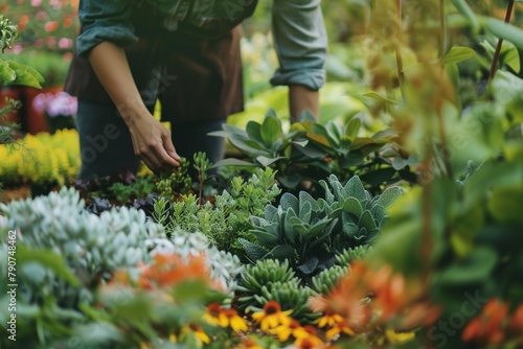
**Need the succulent plant @ [319, 225]'s length. Measure in m.**
About 0.34 metres.

**nearer the camera? the gray trousers @ [119, 145] or the succulent plant @ [319, 225]**
The succulent plant.

**For this image, determine the depth of the green leafy plant @ [317, 152]. Measure in m.**
About 2.64 metres.

**Distance from the green leafy plant @ [317, 152] to the succulent plant @ [319, 225] in m?**
About 0.46 metres.

